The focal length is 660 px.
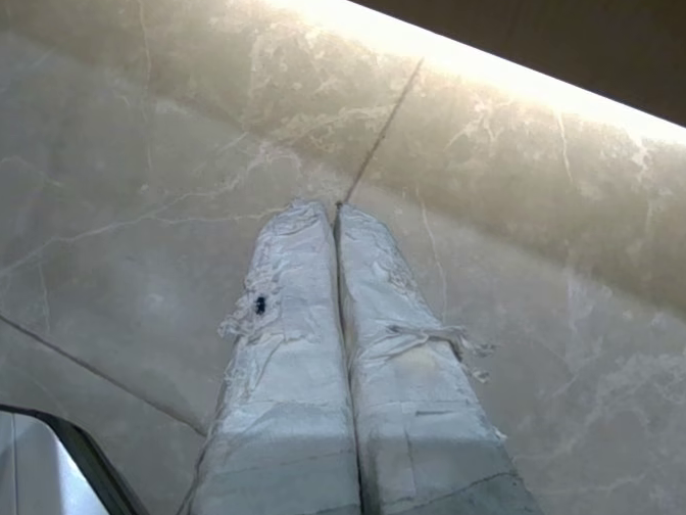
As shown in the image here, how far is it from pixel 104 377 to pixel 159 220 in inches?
7.24

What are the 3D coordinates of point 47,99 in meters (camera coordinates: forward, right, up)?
(0.788, -0.364, 0.195)

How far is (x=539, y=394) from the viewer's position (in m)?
0.678

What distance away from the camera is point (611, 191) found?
750 mm

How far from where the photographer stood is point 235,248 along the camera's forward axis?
0.725 metres

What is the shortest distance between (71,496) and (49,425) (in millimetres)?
50

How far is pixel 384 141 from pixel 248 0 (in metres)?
0.262

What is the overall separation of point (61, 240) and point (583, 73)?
1.818 feet

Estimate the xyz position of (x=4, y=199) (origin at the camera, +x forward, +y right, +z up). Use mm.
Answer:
(743, -397, 68)

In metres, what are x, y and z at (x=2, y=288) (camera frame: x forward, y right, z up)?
(0.708, -0.381, -0.035)

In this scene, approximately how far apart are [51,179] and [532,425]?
0.591 metres

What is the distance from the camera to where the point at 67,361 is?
682mm

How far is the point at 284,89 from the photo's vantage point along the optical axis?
2.599 ft

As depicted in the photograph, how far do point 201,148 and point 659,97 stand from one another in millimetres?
468

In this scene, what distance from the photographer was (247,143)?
768 millimetres

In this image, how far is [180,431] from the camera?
26.01 inches

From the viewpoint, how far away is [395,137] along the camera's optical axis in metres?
0.772

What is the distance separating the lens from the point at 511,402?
67.5cm
